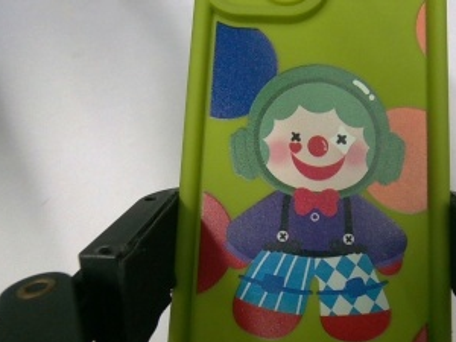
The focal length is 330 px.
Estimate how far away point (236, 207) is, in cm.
8.3
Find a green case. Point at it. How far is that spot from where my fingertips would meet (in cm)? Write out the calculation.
Where the fingertips would meet: at (302, 201), depth ≈ 11.2 cm
Green case: at (313, 247), depth ≈ 8.2 cm
Forward = object depth − fingertip depth = 8.2 − 11.2 = -3.0 cm
Right of the fingertips ≈ 0.0 cm
Down from the fingertips ≈ 0.9 cm
Total distance = √(forward² + right² + down²) = √((-3.0)² + 0.0² + 0.9²) = 3.1 cm
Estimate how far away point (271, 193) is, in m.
0.083
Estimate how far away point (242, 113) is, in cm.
8.5
